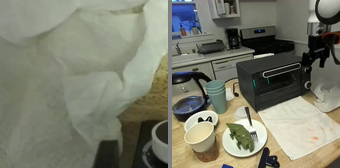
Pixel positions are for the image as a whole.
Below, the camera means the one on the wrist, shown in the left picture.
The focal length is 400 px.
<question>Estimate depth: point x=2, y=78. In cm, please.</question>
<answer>~34.3 centimetres</answer>
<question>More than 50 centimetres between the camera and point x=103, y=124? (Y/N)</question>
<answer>N</answer>
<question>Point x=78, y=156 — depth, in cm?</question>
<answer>~34.4 centimetres</answer>
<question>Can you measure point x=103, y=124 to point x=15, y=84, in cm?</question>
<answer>~8.7 centimetres</answer>
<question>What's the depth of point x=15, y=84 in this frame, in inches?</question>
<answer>~13.6 inches</answer>
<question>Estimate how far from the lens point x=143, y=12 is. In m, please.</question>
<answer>~0.286 metres</answer>
